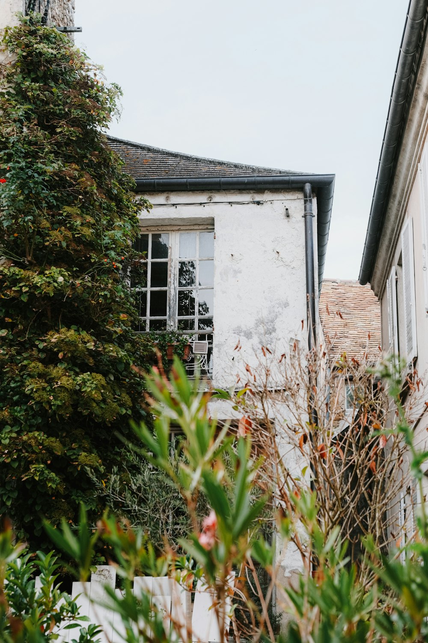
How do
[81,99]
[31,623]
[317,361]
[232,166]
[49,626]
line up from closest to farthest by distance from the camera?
1. [31,623]
2. [49,626]
3. [317,361]
4. [81,99]
5. [232,166]

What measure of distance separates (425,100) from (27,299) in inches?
163

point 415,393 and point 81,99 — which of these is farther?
point 81,99

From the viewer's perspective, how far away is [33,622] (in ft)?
6.75

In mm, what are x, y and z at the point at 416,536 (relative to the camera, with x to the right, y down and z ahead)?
(934, 989, 3105)

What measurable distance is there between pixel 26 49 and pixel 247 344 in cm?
431

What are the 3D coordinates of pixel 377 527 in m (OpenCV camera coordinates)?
(0.88, 1.10, 3.62)

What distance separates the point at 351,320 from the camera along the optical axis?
51.6 feet

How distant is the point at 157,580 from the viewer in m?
1.83

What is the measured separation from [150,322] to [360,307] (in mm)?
8773

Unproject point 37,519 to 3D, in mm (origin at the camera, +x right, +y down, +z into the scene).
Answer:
(-1603, 1797, 6121)

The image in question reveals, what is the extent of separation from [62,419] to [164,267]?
11.8 feet

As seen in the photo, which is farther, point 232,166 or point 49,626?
point 232,166

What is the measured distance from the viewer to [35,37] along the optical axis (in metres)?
7.70

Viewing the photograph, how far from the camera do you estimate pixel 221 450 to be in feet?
5.45

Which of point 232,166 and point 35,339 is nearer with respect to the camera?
point 35,339

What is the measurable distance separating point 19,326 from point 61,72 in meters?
3.13

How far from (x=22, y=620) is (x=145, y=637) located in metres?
0.82

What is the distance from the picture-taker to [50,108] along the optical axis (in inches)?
294

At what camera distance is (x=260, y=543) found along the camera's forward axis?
64.0 inches

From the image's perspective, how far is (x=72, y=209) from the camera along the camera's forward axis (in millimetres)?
7039

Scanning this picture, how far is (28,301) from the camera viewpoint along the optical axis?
6.69 metres

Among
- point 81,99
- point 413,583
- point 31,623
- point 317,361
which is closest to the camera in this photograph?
point 413,583
